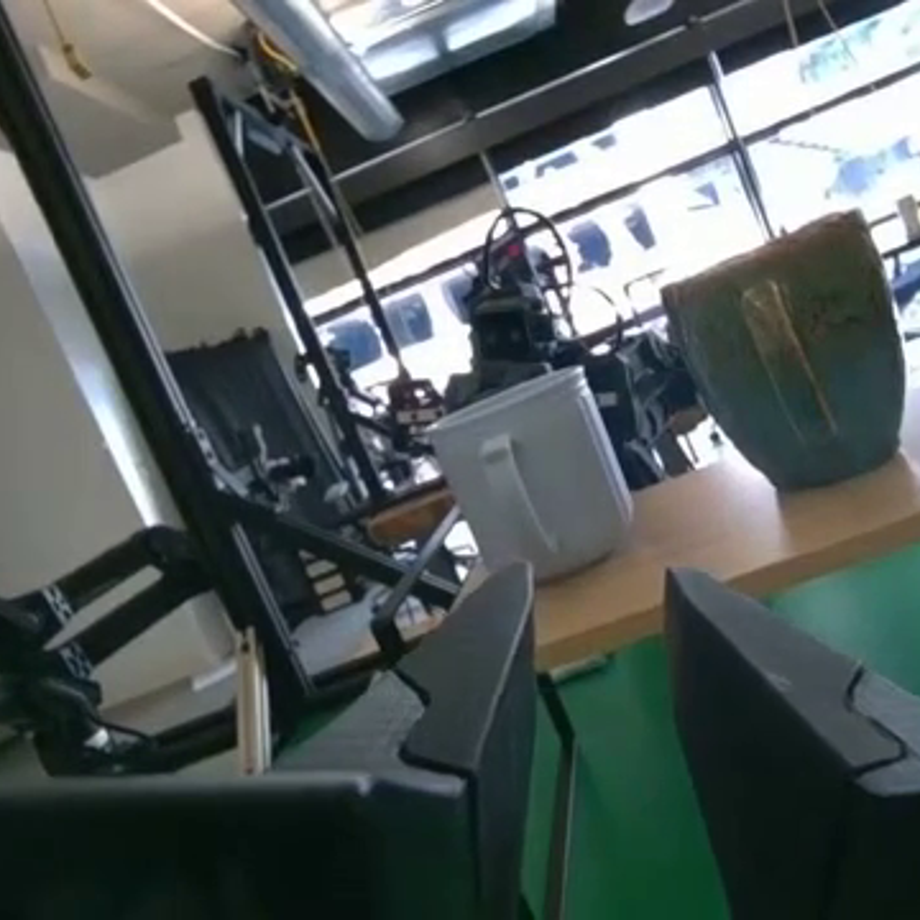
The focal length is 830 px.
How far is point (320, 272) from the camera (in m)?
3.596
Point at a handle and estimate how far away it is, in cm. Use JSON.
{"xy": [502, 471], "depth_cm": 39.8}
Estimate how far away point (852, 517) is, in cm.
33.8
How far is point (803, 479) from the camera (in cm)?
39.0
